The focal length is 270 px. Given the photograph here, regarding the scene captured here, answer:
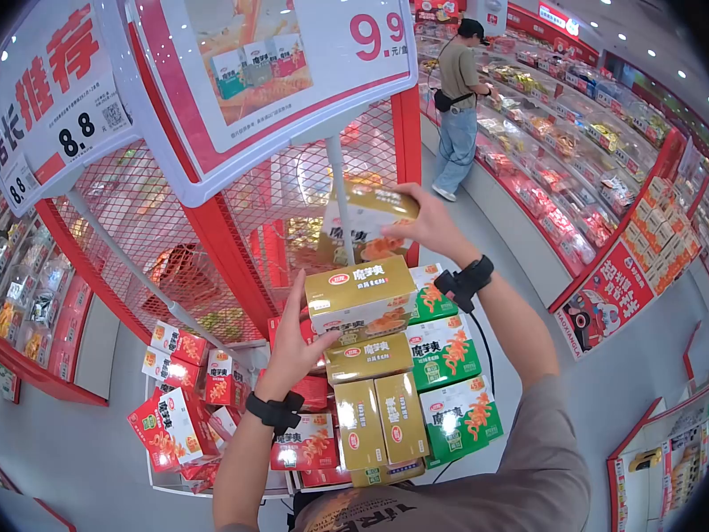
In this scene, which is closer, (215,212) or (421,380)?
(215,212)

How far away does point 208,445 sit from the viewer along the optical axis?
0.343 meters

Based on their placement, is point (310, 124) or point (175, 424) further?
point (175, 424)

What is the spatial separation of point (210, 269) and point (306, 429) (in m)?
0.432

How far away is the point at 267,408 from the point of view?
0.297 meters

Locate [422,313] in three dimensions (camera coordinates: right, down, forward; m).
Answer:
(0.135, 0.093, 0.523)

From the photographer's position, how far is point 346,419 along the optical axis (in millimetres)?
348

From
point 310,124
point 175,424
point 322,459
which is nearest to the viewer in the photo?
point 310,124

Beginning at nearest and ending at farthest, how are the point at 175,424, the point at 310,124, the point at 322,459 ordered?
the point at 310,124, the point at 175,424, the point at 322,459

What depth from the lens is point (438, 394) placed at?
425 mm

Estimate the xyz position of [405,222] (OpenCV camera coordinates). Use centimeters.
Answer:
(7.3, -6.2, 38.0)

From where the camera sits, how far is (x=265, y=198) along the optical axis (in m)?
0.409

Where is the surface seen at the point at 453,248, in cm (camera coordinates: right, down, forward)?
(13.5, -2.5, 35.3)

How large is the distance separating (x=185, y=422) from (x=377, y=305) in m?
0.384

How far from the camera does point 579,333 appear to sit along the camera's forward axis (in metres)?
1.204

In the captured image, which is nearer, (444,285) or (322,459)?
(444,285)

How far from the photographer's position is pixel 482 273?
33.7cm

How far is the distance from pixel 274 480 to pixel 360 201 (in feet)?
2.440

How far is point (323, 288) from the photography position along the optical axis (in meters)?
0.343

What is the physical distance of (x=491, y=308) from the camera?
341 millimetres

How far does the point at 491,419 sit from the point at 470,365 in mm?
115

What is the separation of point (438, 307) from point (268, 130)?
1.510ft

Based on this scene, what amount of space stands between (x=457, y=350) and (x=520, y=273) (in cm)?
148.7
